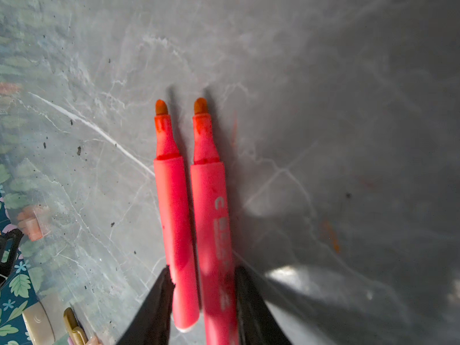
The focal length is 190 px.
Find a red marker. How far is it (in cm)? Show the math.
Pixel: (207, 169)
Endpoints: (195, 223), (228, 220)
Span in the image = √((228 - 195)² + (223 - 220)²) = 33 px
Actual span ≈ 1.5 cm
Distance from the camera = focal length × actual span / span in the image = 190 × 1.5 / 33 = 8.6 cm
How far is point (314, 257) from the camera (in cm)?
7.3
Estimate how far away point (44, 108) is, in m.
0.21
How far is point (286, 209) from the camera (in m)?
0.07
